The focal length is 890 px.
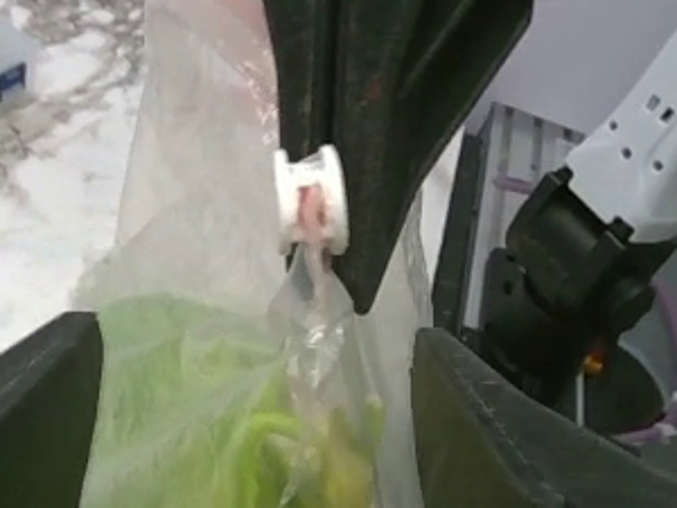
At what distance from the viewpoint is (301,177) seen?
0.148m

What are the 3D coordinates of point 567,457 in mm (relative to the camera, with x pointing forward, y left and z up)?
(91, -23, -20)

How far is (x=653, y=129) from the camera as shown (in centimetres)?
48.0

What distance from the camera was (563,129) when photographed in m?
0.848

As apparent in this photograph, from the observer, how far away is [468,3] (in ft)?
0.542

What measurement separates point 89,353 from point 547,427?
0.075 m

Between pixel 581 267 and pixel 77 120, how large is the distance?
1.256ft

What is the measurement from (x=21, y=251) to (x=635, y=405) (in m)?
0.425

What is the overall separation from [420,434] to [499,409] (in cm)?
3.3

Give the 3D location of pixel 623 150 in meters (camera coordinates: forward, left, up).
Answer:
(0.496, -0.157, 0.057)

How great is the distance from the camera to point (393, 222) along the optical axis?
0.531ft

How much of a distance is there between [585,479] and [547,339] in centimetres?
49.6

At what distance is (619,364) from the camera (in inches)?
25.54

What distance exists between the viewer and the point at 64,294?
53.8cm

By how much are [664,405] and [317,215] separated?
54.3 centimetres

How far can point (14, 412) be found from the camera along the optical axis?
10.1cm

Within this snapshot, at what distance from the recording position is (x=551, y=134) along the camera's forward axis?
838 millimetres

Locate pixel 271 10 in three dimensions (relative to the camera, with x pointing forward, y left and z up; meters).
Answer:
(0.146, 0.011, 0.041)
